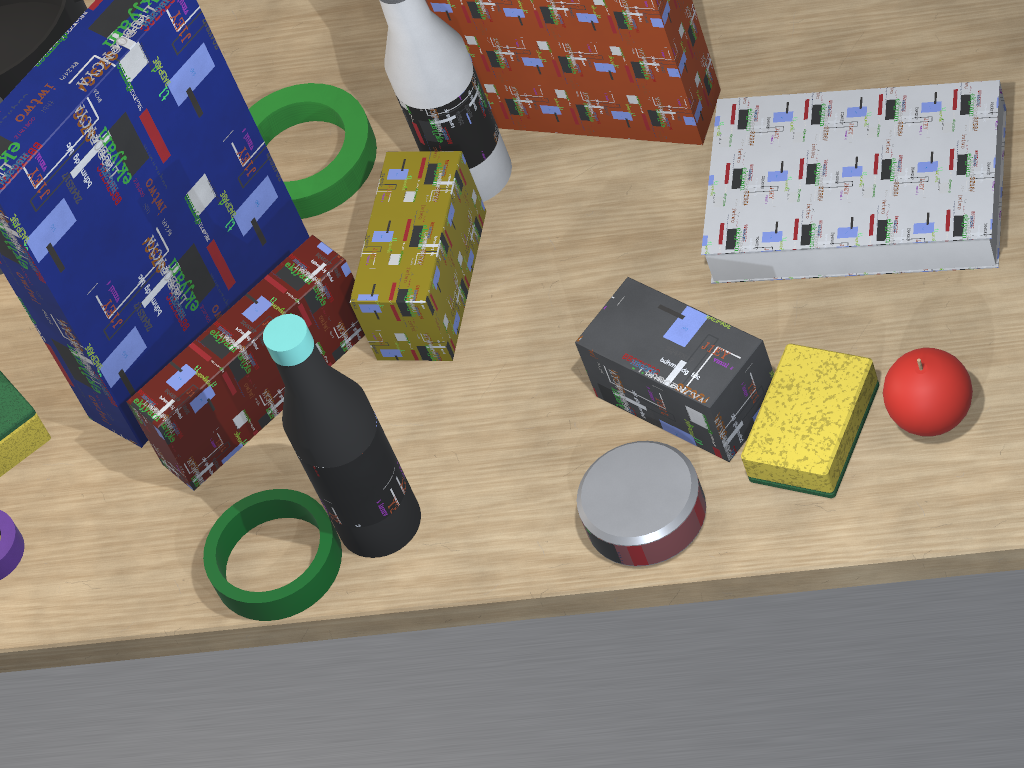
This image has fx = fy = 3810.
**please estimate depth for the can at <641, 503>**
About 2.59m.

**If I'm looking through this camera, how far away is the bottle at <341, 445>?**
About 2.55m.

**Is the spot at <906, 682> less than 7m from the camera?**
Yes.

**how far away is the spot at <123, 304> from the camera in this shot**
About 2.68m.

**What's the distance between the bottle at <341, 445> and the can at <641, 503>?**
About 0.21m.

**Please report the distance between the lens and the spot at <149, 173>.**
About 2.64m.

